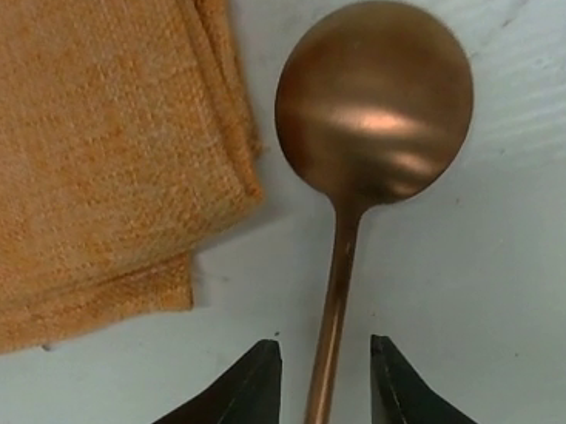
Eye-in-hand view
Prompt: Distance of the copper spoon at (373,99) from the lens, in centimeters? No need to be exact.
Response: 15

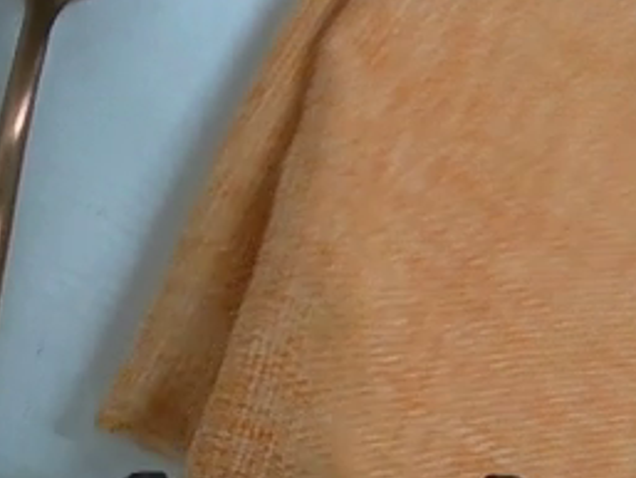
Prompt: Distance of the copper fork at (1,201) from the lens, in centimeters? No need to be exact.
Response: 17

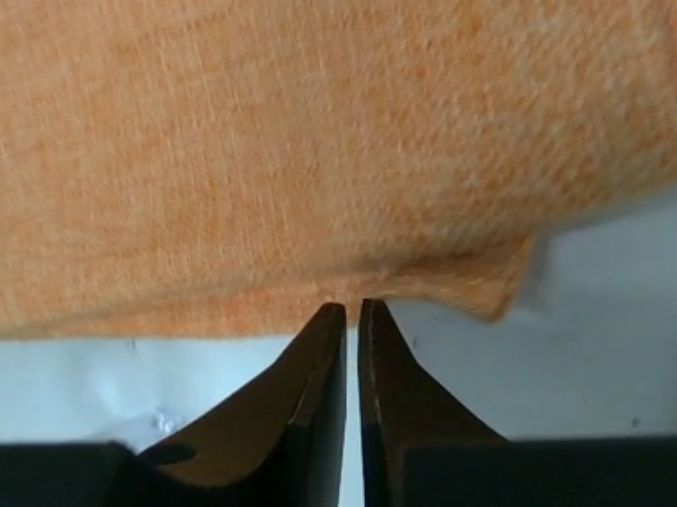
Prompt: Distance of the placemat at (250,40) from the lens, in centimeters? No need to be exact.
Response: 16

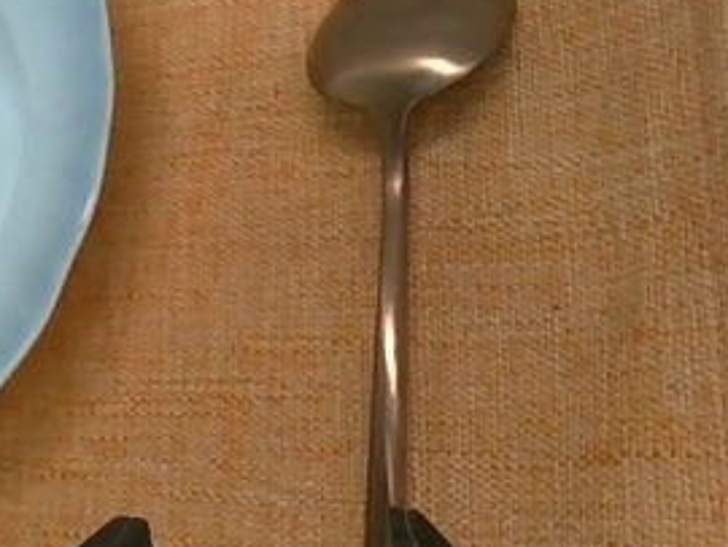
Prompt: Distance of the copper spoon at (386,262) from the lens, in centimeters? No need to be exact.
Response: 24

